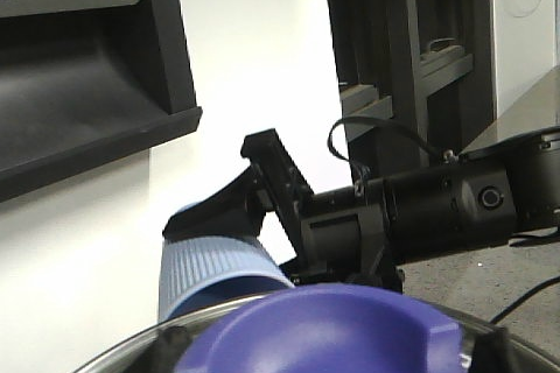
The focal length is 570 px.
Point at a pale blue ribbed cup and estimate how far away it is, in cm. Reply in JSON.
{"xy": [208, 271], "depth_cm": 32.4}
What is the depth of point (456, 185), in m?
0.338
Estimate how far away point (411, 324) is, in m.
0.096
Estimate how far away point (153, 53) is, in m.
0.484
